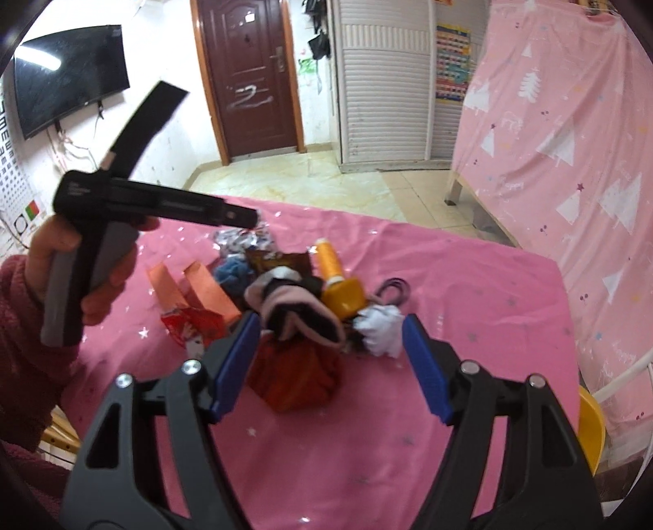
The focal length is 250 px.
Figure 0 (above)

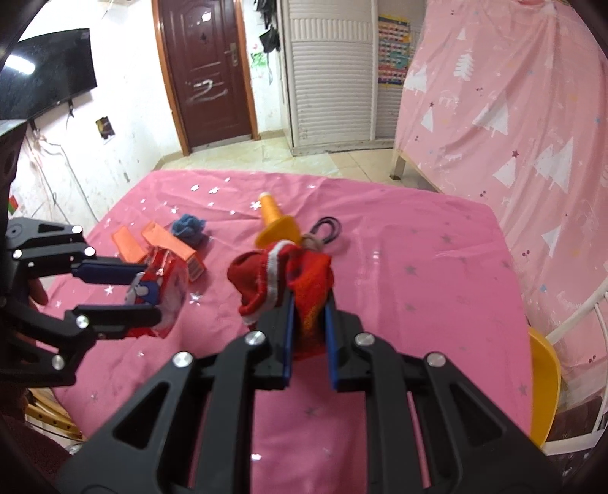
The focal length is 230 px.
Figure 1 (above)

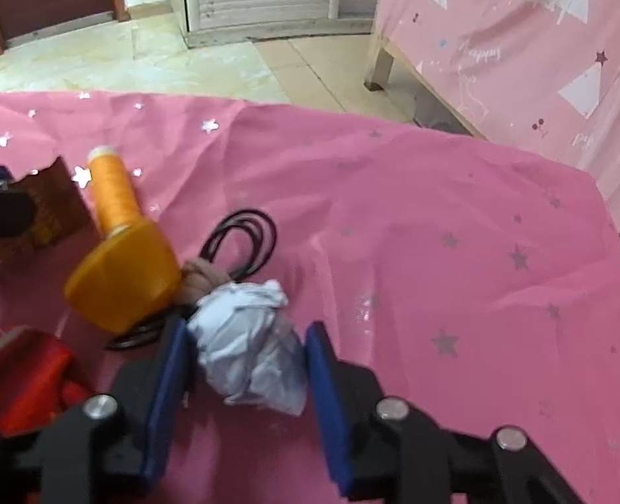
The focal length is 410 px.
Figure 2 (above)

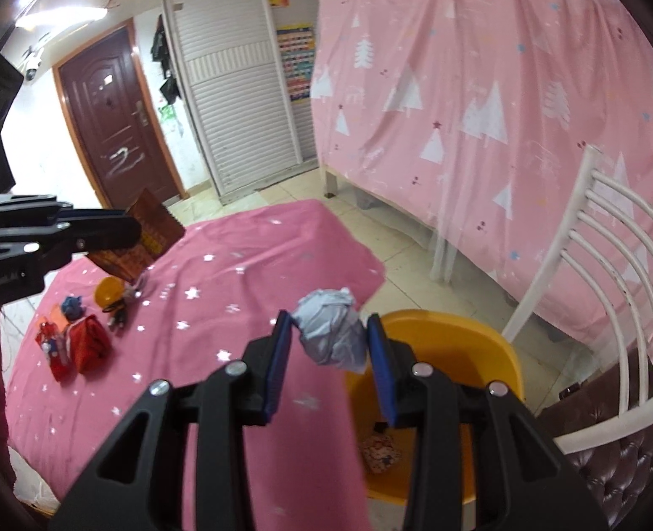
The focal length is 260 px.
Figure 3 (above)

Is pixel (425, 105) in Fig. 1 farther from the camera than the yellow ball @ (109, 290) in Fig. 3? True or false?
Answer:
true
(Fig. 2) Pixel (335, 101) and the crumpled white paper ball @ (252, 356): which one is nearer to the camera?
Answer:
crumpled white paper ball @ (252, 356)
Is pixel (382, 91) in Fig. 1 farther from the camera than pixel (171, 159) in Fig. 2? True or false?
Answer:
true
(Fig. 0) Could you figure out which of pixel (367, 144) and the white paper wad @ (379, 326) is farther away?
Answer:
pixel (367, 144)
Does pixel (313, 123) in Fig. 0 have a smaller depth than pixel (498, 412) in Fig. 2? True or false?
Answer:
false
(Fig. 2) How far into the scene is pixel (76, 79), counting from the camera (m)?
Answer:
1.52
